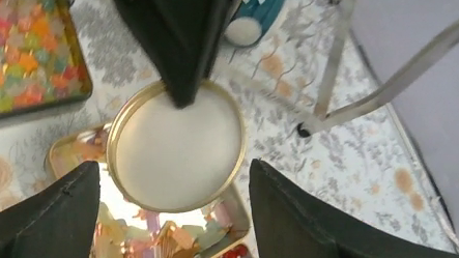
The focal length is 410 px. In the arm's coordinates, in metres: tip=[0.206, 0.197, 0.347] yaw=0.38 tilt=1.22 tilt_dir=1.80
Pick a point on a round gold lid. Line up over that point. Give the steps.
Round gold lid: at (176, 145)
Where the gripper would land: (64, 225)
Offset right in the image ≈ 0.034 m
Offset up in the image ≈ 0.033 m
Image right, in the arm's axes = (cos(yaw), sin(yaw)) = (cos(0.38), sin(0.38)) = (0.929, 0.371)
Image up, in the arm's axes = (-sin(yaw), cos(yaw)) = (-0.371, 0.929)
Move = offset right × image right + offset up × image up = 0.034 × (0.929, 0.371) + 0.033 × (-0.371, 0.929) = (0.019, 0.043) m
New position = tip + move = (0.206, 0.197) + (0.019, 0.043) = (0.225, 0.240) m
Distance to move = √(0.019² + 0.043²) = 0.047 m
Already lined up (within 0.02 m)? 0.047 ≥ 0.02, so no
